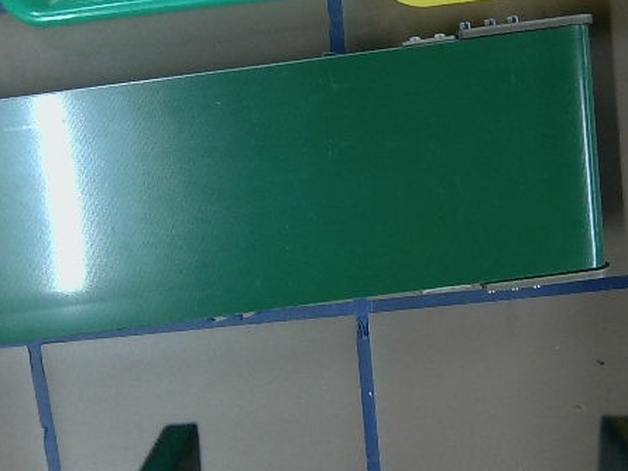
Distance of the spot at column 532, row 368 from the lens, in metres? 0.491
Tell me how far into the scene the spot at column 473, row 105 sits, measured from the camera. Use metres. 0.383
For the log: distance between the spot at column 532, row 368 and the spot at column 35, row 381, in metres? 0.372
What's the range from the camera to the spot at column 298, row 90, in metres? 0.386
